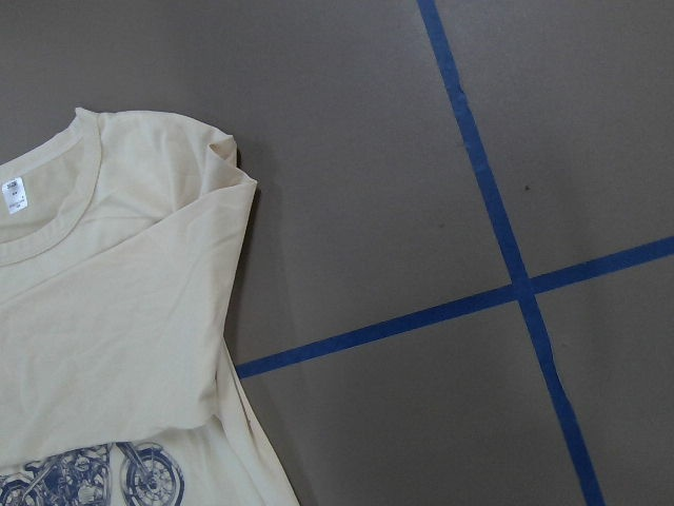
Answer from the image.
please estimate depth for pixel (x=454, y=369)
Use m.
Its depth is about 0.301m.
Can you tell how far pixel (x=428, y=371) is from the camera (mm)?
It's about 305mm away.
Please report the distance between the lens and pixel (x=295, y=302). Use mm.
The camera is 328mm from pixel (x=295, y=302).
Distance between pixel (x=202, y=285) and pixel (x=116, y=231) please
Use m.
I'd say 0.095m.
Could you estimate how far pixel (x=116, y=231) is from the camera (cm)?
36.3cm or so.
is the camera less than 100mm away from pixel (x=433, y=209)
no
